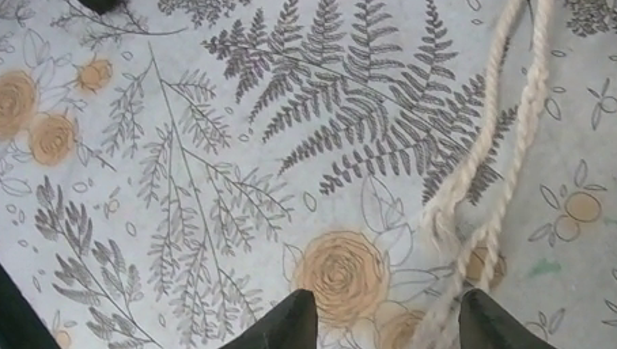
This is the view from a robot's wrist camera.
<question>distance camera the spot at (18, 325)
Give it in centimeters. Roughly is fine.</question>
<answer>30 cm</answer>
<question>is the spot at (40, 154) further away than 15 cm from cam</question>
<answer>Yes</answer>
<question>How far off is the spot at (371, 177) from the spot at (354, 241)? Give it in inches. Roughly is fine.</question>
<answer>1 in</answer>
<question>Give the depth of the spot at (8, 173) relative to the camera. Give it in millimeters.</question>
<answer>326 mm</answer>
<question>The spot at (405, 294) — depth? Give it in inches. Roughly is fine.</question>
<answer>9 in</answer>
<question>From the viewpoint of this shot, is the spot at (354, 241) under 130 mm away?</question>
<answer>No</answer>
